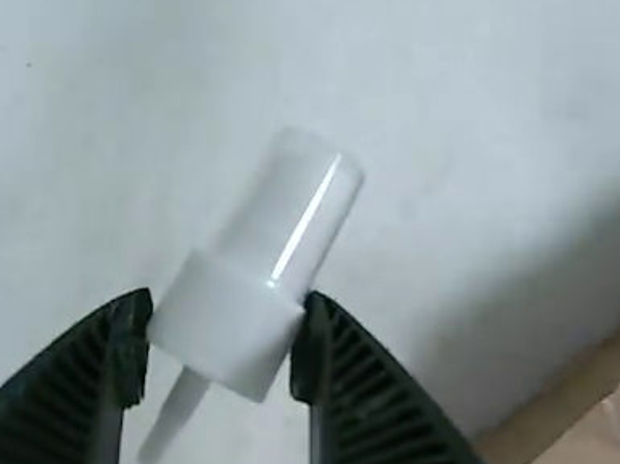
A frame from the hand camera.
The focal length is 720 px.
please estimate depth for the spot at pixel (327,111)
Looks like 26.3 centimeters.
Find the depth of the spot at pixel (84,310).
Approximately 24.5 centimeters.
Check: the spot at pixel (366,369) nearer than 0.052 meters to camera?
no
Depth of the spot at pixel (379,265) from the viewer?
Estimated at 25.9 centimeters.
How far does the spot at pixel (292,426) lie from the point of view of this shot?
The depth is 24.8 centimeters.
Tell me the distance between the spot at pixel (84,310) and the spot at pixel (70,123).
6.7 centimeters
